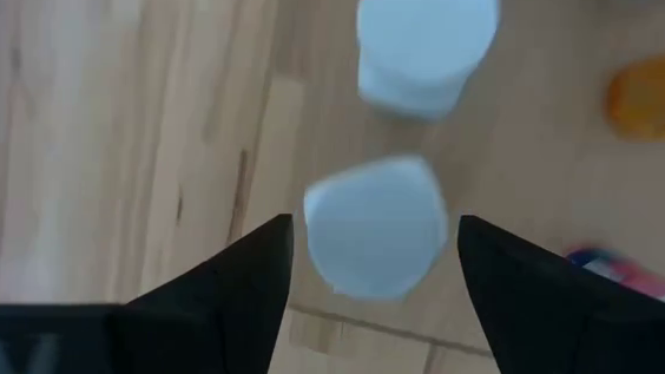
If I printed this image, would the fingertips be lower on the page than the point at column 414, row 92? yes
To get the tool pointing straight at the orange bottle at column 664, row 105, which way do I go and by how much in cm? right by 11.4, up by 2.8
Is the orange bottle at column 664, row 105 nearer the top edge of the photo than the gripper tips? yes
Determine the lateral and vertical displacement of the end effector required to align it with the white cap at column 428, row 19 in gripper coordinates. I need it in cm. right by 1.2, up by 5.8
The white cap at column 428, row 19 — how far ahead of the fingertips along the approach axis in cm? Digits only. 1.6
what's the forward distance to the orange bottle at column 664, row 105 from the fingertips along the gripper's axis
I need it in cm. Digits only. 5.3
